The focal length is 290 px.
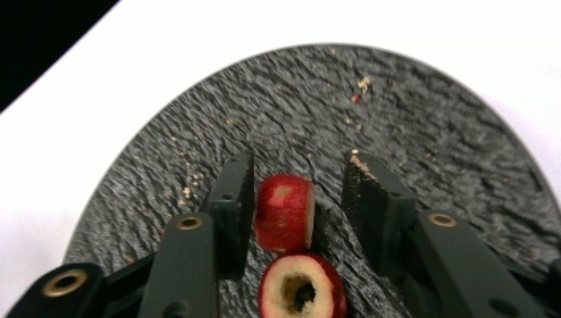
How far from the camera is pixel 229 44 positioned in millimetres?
245

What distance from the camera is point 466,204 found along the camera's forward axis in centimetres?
9.6

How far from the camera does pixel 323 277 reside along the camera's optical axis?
3.64 inches

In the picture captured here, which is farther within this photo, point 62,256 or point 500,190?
point 62,256

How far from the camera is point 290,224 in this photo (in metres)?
0.088

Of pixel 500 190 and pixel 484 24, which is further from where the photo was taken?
pixel 484 24

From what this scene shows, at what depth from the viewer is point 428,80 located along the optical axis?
12.1 centimetres

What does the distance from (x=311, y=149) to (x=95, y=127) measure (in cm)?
22.0

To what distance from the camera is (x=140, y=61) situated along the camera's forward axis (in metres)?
0.296

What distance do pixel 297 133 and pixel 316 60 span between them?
1.73 inches

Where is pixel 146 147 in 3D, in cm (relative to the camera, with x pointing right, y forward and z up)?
(-8.2, 17.6, 0.7)

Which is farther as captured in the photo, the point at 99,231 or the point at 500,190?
the point at 99,231

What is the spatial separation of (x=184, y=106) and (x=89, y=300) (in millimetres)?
145

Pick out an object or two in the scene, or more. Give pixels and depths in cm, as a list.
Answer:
- round black textured plate [425,111]: 11.7 cm
- red cored fruit slice [287,213]: 8.8 cm

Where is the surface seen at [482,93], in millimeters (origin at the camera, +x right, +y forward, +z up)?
(95, 133, 31)

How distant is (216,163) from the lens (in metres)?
0.160

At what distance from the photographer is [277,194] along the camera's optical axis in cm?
9.1
